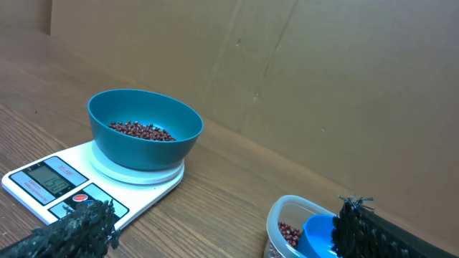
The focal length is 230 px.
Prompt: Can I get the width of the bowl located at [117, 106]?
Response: Best guess: 13.7 cm.

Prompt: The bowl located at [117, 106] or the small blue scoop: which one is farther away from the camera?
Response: Probably the bowl.

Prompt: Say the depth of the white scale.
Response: Estimated at 30.1 cm.

